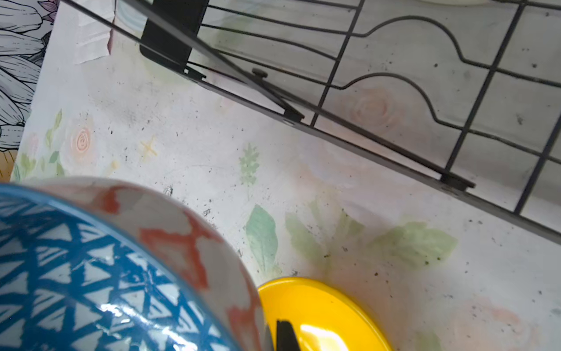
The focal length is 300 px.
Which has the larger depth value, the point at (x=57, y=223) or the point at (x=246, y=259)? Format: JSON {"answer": "point at (x=246, y=259)"}
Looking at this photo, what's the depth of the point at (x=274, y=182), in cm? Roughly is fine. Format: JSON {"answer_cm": 26}
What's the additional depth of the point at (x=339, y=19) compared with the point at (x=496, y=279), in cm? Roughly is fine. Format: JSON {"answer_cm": 5}
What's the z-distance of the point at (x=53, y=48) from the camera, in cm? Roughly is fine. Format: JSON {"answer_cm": 46}
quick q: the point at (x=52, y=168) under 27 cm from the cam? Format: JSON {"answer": false}
